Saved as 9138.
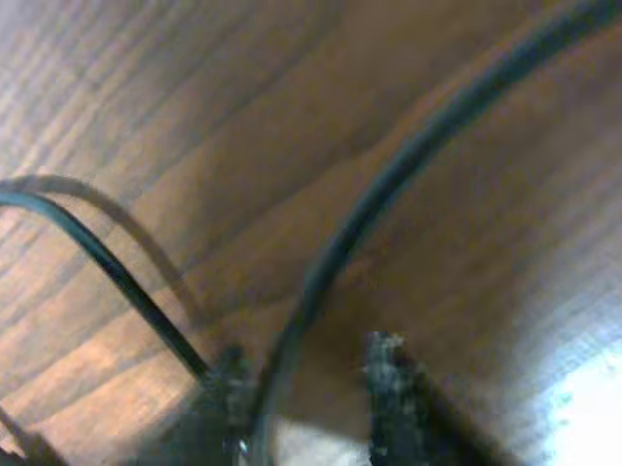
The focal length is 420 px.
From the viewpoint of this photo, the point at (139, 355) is 12 centimetres away.
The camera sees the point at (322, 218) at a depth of 10 centimetres.
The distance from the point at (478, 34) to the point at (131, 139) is 9 centimetres.
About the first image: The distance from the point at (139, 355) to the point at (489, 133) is 11 centimetres.
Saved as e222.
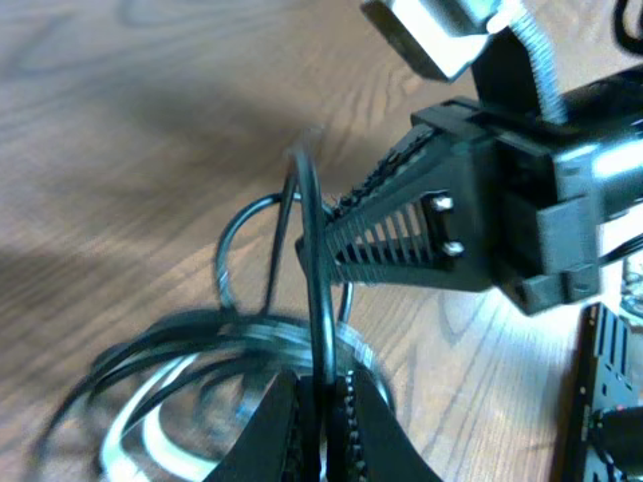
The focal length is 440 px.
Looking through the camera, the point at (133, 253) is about 34 centimetres away.
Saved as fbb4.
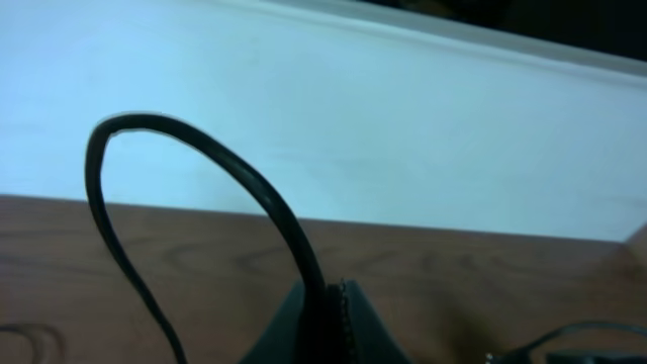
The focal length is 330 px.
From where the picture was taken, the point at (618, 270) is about 71 centimetres away.
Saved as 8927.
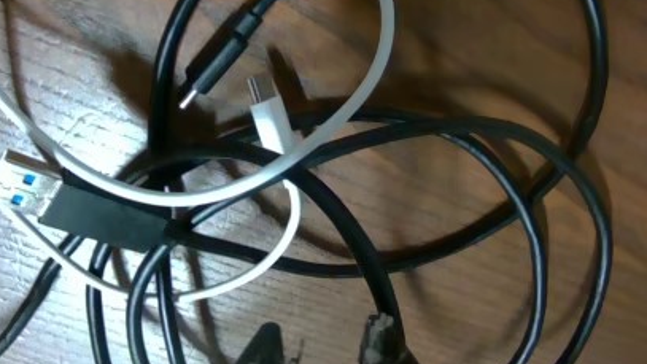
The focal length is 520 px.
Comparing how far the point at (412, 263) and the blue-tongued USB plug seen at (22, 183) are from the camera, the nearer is the blue-tongued USB plug seen at (22, 183).
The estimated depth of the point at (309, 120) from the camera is 15 centimetres.
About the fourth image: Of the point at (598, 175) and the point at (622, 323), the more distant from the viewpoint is the point at (622, 323).
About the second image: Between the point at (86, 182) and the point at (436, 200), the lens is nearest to the point at (436, 200).
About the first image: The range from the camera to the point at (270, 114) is 10 centimetres.
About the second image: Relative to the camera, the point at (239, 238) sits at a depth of 39 centimetres.
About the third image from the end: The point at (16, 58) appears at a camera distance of 37 centimetres.
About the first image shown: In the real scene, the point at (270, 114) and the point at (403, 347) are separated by 6 centimetres, point to point.
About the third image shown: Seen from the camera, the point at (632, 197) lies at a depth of 68 centimetres.
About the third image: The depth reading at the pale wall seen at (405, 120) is 51 centimetres.
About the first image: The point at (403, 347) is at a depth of 10 centimetres.
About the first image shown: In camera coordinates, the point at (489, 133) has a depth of 9 centimetres.
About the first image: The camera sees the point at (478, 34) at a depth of 9 centimetres.
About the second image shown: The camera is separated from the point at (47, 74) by 38 centimetres.
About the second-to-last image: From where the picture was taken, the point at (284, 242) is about 58 centimetres away.
